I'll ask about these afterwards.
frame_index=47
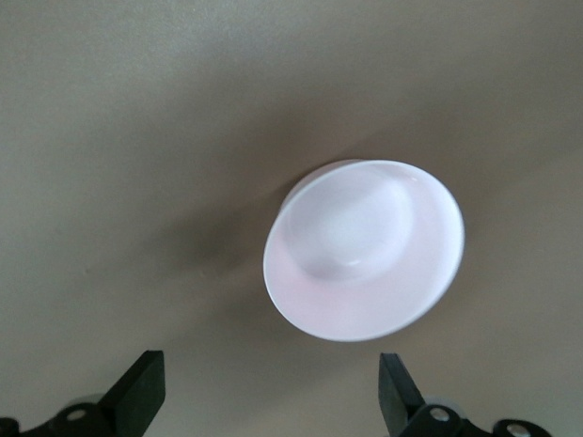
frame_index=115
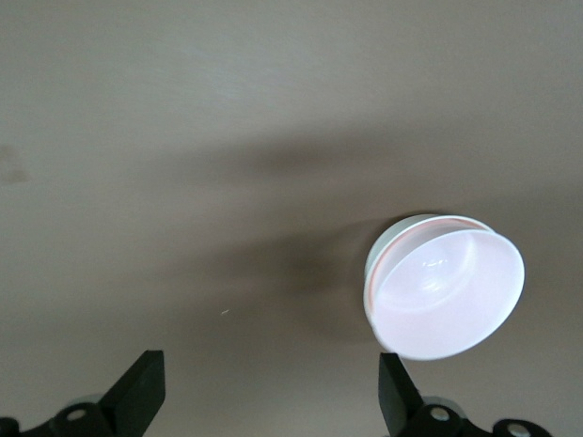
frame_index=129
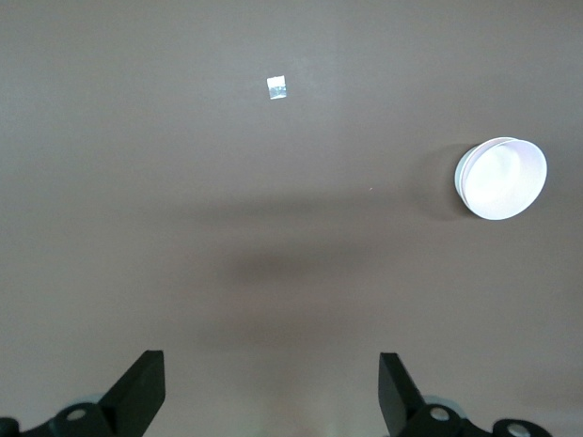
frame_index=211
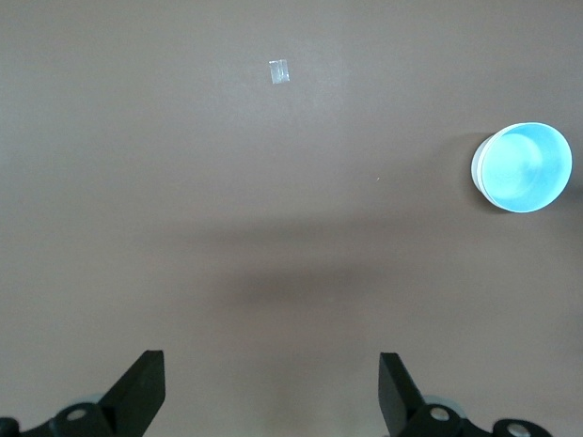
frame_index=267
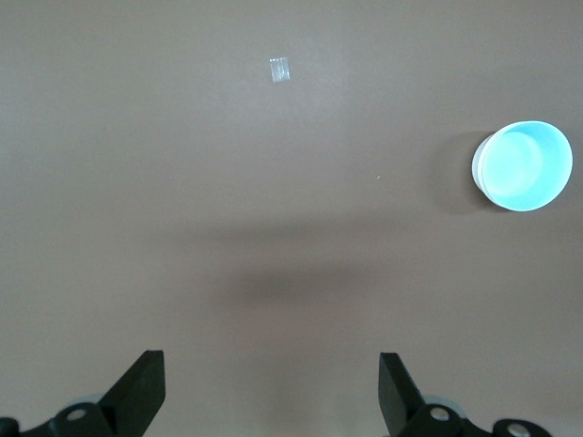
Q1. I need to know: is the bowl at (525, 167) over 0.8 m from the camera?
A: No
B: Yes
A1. A

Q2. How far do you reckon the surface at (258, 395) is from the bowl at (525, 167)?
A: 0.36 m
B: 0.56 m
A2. B

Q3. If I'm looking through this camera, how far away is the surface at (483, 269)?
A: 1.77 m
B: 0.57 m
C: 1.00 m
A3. B

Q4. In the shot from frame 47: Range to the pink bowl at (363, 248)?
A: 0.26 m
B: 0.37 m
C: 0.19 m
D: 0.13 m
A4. A

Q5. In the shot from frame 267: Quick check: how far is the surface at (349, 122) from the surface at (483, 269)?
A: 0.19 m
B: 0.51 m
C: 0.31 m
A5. C

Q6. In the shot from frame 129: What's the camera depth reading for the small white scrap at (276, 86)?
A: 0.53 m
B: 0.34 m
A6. A

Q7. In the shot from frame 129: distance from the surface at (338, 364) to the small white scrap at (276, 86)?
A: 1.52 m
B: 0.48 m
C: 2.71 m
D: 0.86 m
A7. B

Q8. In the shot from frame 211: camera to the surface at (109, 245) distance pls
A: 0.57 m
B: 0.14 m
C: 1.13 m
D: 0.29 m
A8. A

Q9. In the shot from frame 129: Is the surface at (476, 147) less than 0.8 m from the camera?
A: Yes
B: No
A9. A

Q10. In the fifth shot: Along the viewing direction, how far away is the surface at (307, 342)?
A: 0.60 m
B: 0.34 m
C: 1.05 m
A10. A

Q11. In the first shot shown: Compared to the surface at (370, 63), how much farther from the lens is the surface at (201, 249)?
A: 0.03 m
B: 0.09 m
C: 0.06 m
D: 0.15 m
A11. A

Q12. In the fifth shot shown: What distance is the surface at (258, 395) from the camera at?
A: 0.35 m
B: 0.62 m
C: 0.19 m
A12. B

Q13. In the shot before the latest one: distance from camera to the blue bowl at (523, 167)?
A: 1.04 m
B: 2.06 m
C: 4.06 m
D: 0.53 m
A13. D

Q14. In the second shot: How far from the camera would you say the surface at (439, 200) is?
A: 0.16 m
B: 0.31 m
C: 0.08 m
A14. B

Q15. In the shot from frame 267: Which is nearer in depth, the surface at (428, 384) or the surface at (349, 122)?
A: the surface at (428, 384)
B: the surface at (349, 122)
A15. B

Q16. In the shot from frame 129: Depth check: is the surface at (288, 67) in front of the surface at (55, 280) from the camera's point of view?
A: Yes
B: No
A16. A

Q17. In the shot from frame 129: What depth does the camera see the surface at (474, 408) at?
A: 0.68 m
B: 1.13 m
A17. A

